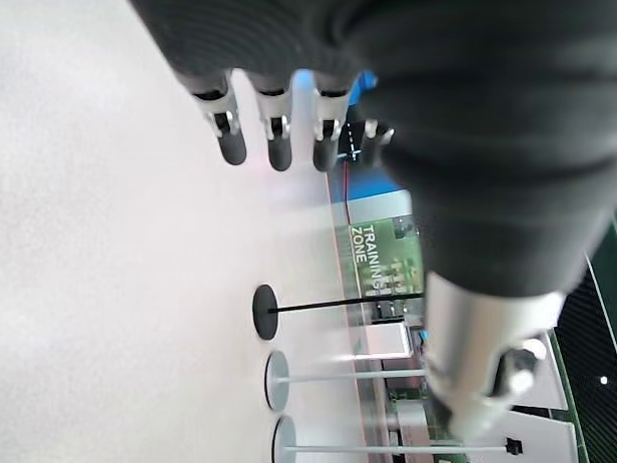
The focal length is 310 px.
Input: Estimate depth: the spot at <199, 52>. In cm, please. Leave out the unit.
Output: 11
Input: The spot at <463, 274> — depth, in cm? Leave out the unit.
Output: 9
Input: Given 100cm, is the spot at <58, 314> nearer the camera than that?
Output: Yep.
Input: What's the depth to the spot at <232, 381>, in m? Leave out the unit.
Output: 1.05
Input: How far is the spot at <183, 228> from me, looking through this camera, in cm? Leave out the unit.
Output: 96
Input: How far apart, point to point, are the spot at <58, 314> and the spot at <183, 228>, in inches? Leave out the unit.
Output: 17
